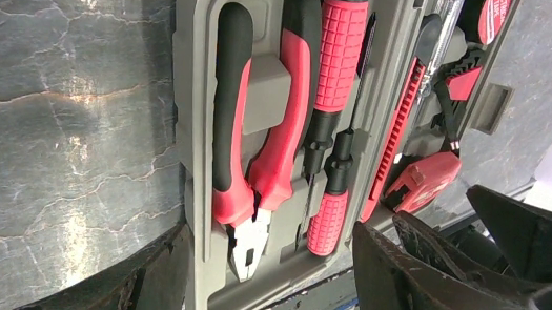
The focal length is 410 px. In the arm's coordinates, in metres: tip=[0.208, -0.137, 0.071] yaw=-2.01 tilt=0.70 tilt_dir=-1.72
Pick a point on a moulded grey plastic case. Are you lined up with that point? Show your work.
Moulded grey plastic case: pixel (219, 301)
Going straight down, the gripper lands at: (210, 178)
Offset right in the picture ≈ 0.004 m
Offset up in the picture ≈ -0.109 m
Picture right, in the arm's axes = (cos(yaw), sin(yaw)) = (cos(-2.01), sin(-2.01)) = (-0.425, -0.905)
Picture up, in the arm's axes = (-sin(yaw), cos(yaw)) = (0.905, -0.425)
Move = offset right × picture right + offset up × picture up = 0.004 × (-0.425, -0.905) + (-0.109) × (0.905, -0.425) = (-0.100, 0.043) m
Goal = tip + move = (0.208, -0.137) + (-0.100, 0.043) = (0.108, -0.094) m
Distance to move = √((-0.100)² + 0.043²) = 0.109 m
Lined up (within 0.02 m)? 0.109 ≥ 0.02, so no
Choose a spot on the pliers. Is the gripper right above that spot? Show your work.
Pliers: pixel (246, 214)
Going straight down, the gripper lands at: (210, 178)
Offset right in the picture ≈ 0.018 m
Offset up in the picture ≈ -0.034 m
Picture right, in the arm's axes = (cos(yaw), sin(yaw)) = (cos(-2.01), sin(-2.01)) = (-0.425, -0.905)
Picture up, in the arm's axes = (-sin(yaw), cos(yaw)) = (0.905, -0.425)
Move = offset right × picture right + offset up × picture up = 0.018 × (-0.425, -0.905) + (-0.034) × (0.905, -0.425) = (-0.038, -0.002) m
Goal = tip + move = (0.208, -0.137) + (-0.038, -0.002) = (0.170, -0.139) m
Distance to move = √((-0.038)² + (-0.002)²) = 0.038 m
Lined up (within 0.02 m)? 0.038 ≥ 0.02, so no
